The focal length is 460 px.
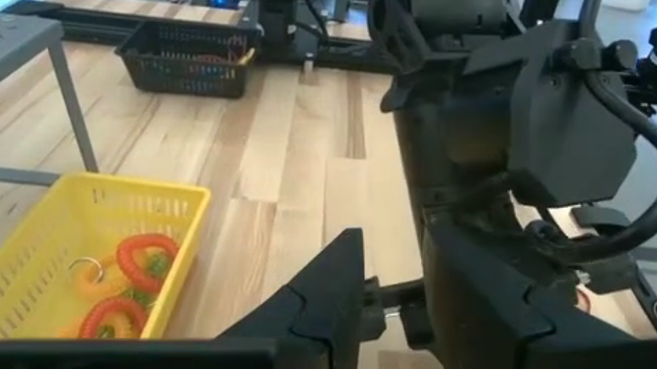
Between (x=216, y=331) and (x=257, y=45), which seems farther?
(x=257, y=45)

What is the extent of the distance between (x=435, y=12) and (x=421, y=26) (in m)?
0.011

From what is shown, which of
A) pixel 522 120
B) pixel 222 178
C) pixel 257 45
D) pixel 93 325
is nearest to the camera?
pixel 522 120

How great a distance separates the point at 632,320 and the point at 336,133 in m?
0.343

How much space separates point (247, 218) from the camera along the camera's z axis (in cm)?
41.9

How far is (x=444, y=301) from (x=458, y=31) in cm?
20.1

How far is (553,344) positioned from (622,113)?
0.520 feet

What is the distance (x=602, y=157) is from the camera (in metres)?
0.195

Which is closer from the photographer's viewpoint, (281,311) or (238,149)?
(281,311)

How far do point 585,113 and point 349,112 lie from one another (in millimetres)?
402

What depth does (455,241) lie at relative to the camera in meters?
0.096

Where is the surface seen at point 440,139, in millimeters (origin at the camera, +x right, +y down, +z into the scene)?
(61, -25, 244)

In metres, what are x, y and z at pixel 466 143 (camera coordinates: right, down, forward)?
(0.069, -0.021, 0.225)

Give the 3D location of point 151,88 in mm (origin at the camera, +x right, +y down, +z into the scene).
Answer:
(-214, -117, 563)

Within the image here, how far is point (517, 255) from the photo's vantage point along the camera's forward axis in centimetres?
22.8

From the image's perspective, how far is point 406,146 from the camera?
10.43 inches

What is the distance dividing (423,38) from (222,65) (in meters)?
0.348

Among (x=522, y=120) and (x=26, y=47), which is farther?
(x=26, y=47)

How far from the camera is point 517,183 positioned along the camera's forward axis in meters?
0.193

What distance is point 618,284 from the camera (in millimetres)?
275

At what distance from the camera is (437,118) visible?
0.244 meters

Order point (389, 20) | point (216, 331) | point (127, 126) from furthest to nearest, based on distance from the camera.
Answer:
1. point (127, 126)
2. point (216, 331)
3. point (389, 20)

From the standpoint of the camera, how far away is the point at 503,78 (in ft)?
0.700
